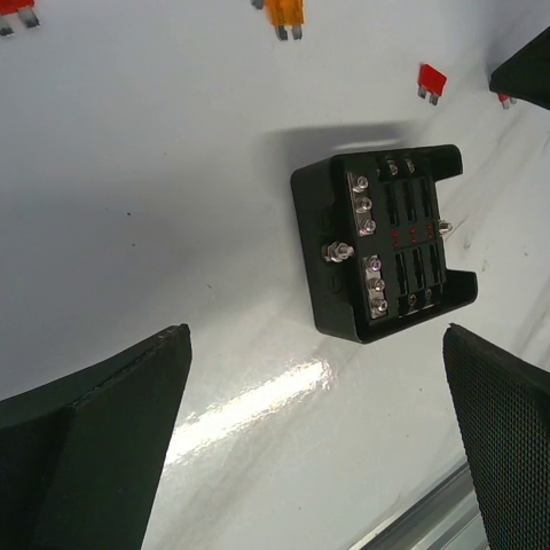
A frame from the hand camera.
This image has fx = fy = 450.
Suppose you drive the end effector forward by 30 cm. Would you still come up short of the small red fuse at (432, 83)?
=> No.
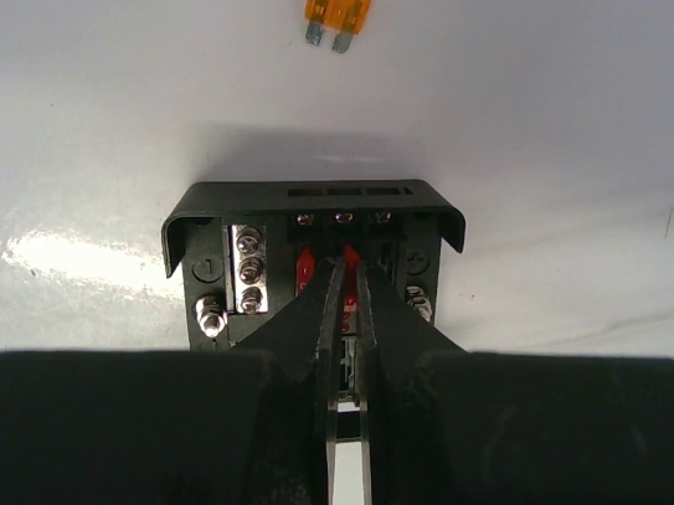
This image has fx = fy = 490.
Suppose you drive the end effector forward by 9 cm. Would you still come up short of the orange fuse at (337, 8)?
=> No.
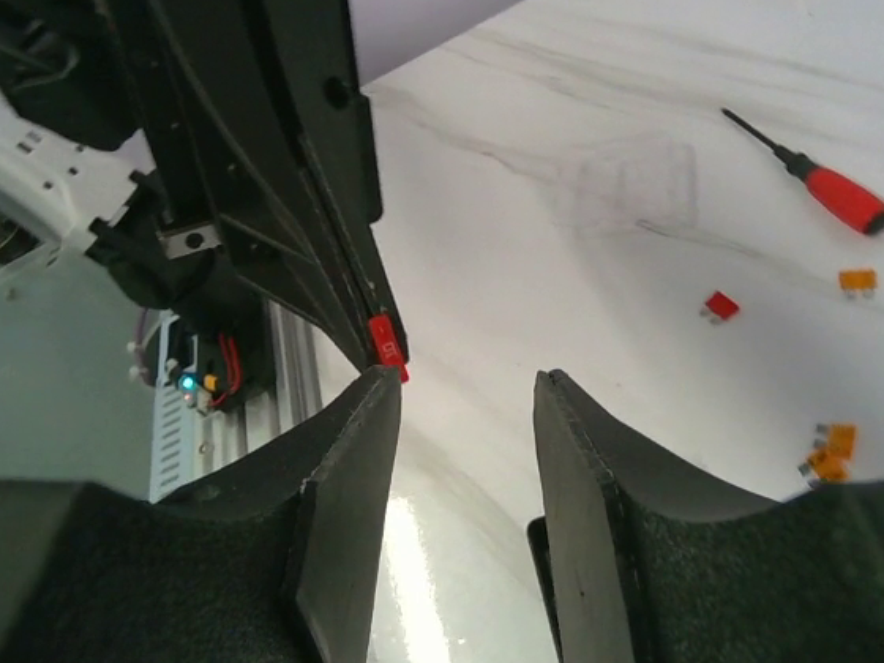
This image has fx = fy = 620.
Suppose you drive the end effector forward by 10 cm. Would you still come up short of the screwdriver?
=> Yes.
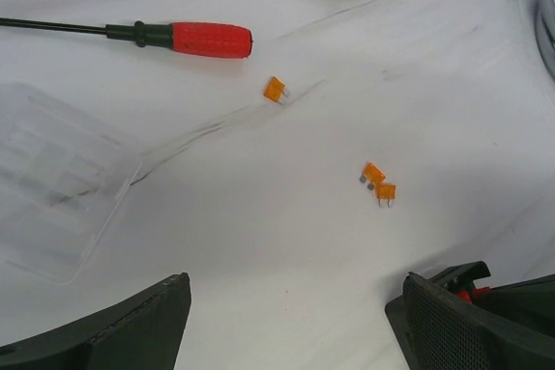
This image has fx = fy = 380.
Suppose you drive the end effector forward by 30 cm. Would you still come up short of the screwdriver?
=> No.
